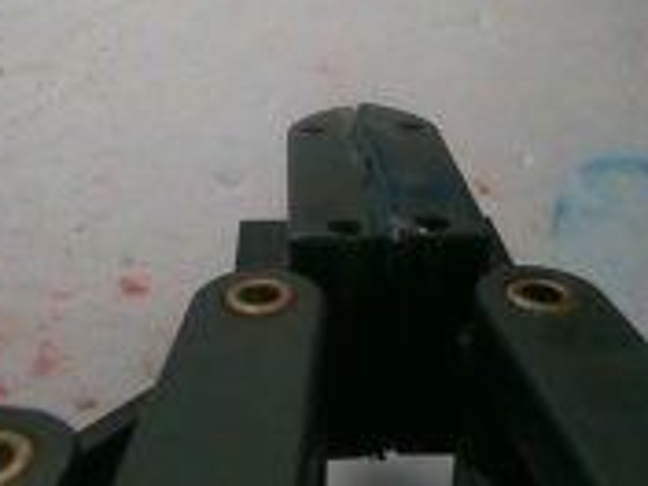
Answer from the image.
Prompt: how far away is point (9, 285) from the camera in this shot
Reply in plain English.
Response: Point (9, 285) appears at a camera distance of 12.6 cm.

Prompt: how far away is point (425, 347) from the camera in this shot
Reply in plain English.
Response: Point (425, 347) appears at a camera distance of 8.8 cm.

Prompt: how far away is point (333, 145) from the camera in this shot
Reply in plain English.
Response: Point (333, 145) appears at a camera distance of 10.4 cm.

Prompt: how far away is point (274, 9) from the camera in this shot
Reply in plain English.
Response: Point (274, 9) appears at a camera distance of 17.6 cm.

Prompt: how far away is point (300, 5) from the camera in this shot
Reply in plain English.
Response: Point (300, 5) appears at a camera distance of 17.8 cm.

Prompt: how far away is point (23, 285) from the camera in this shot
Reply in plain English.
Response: Point (23, 285) appears at a camera distance of 12.6 cm.

